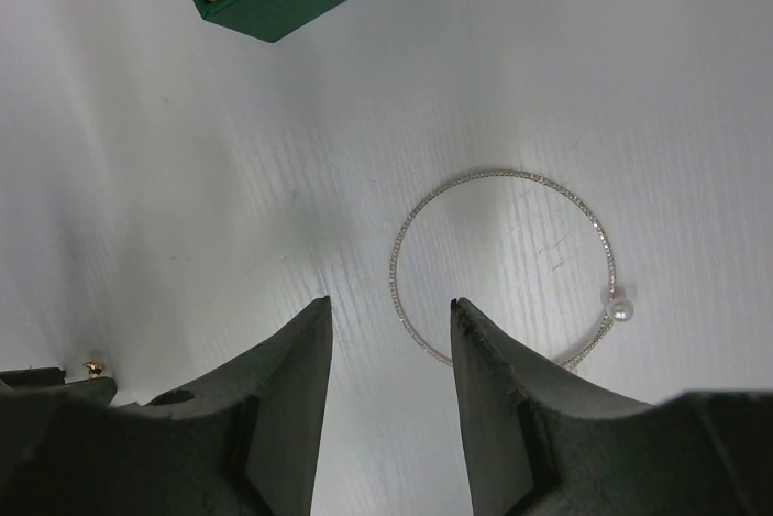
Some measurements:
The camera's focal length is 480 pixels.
**Compared to the small pearl at (618, 306), is the green box at (262, 12) more to the left or to the right in this photo?
Options: right | left**
left

**Relative to the photo, should the small pearl at (618, 306) be pushed down or up so it arrives at the green box at (262, 12)?
Options: down | up**
up

